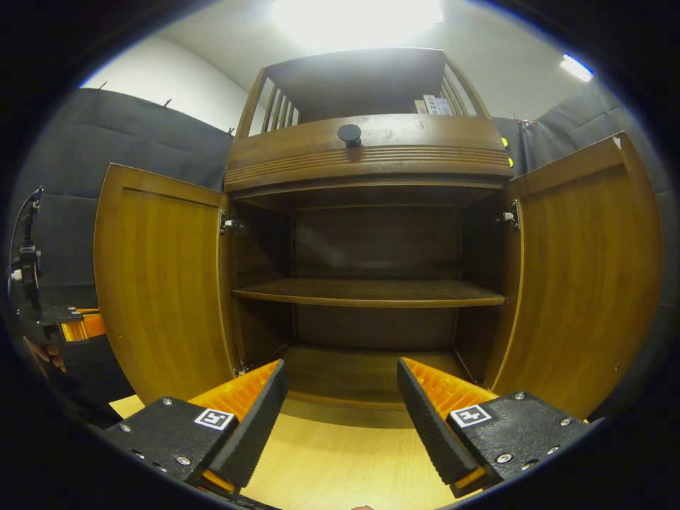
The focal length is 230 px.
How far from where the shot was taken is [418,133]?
0.330 m

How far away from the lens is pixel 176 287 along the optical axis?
320 millimetres

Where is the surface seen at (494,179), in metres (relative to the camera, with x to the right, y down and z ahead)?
(0.261, -0.147, 0.302)

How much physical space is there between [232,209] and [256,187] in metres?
0.087

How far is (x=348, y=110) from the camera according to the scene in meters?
0.743

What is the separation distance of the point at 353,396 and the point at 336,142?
1.970 feet

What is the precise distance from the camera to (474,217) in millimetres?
489

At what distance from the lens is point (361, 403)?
0.395m

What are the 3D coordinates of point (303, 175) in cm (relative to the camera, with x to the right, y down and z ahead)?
(-6.4, -15.8, 37.1)

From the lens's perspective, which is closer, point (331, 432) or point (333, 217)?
point (331, 432)

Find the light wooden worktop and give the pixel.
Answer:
(341, 460)

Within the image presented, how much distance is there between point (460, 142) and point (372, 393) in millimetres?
620

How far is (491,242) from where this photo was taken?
0.384 m

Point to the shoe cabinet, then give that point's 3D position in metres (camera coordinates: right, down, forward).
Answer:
(368, 212), at (0.091, -0.152, 0.705)

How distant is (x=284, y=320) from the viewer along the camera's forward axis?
27.34 inches

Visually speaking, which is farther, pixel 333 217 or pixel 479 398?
pixel 333 217

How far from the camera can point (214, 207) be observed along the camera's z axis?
39.5cm

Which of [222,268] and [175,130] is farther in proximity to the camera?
[175,130]

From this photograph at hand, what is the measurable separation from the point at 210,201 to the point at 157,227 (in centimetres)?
12.7
